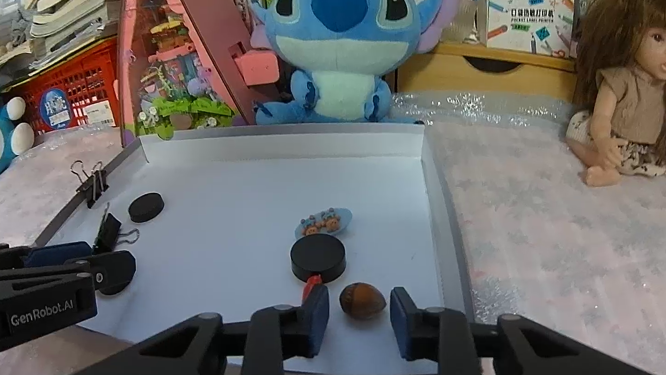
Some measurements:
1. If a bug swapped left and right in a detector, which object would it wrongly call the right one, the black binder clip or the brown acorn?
the black binder clip
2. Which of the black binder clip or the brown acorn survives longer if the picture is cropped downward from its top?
the brown acorn
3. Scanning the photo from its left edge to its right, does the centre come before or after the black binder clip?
after
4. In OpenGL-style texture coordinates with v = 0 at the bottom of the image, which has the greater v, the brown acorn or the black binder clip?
the black binder clip
